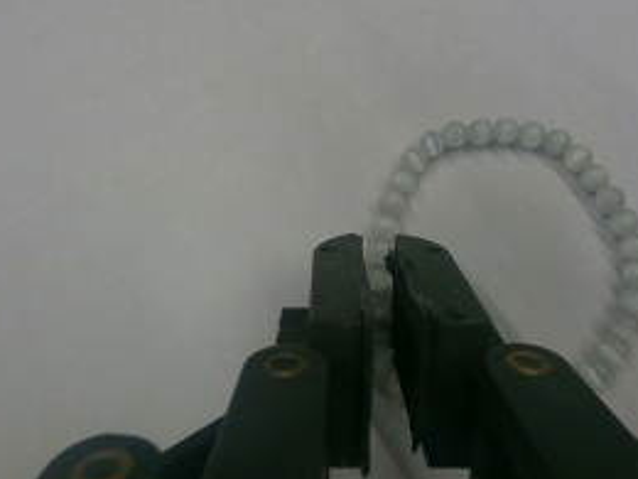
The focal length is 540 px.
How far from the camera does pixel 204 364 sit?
0.112m

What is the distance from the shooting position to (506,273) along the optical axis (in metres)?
0.110

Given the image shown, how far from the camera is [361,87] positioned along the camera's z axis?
0.421 feet

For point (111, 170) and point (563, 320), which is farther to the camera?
point (111, 170)

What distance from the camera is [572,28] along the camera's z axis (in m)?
0.127

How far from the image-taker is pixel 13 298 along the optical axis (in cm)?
12.1

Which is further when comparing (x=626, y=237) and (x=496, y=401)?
(x=626, y=237)

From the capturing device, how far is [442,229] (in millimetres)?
115

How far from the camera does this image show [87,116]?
0.442 ft

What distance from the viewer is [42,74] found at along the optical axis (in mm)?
141

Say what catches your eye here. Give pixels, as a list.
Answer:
- pale bead bracelet (599, 195)

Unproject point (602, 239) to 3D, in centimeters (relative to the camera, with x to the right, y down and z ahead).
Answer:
(5.9, 0.0, 11.0)

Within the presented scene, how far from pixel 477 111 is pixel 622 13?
4.4 cm

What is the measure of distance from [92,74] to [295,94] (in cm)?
5.4

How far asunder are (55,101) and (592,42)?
133 millimetres

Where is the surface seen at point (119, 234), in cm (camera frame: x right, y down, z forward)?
(-4.6, -0.1, 12.3)

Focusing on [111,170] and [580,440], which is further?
[111,170]

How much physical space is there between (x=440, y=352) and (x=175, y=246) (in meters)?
0.071
